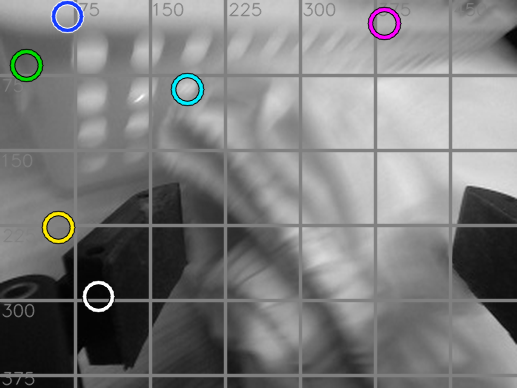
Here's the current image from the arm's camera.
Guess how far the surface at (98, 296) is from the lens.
Somewhere near 66 millimeters.

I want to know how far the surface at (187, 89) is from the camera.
Looks like 116 millimeters.

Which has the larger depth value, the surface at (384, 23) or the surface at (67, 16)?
The surface at (384, 23) sits farther back.

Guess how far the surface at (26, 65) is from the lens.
Maybe 87 millimeters.

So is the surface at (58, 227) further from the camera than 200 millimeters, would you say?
Nope

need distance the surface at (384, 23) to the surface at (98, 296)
Around 145 millimeters, point to point.

